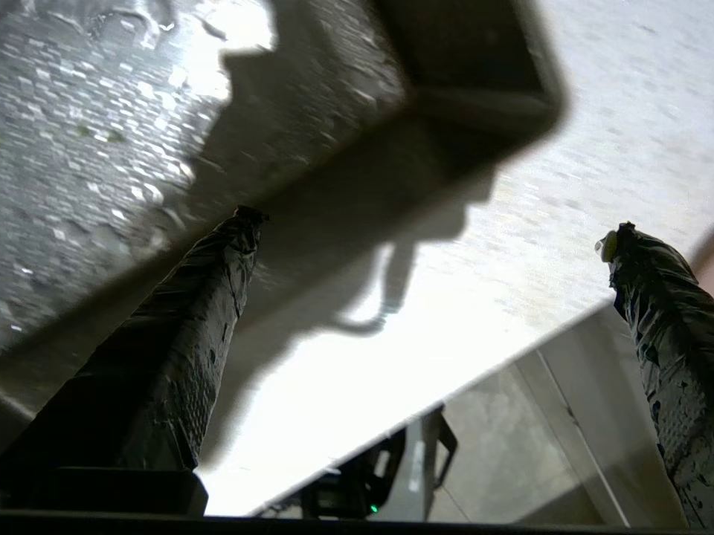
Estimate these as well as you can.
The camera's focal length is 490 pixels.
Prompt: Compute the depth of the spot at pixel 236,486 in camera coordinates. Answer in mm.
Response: 271 mm

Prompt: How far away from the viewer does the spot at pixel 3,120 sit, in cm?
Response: 38.2 cm

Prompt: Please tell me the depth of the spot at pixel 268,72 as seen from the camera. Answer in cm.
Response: 38.7 cm

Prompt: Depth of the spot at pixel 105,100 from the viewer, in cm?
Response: 38.5 cm

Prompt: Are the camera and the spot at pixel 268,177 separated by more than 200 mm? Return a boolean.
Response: true

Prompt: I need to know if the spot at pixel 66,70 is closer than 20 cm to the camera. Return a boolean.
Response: false

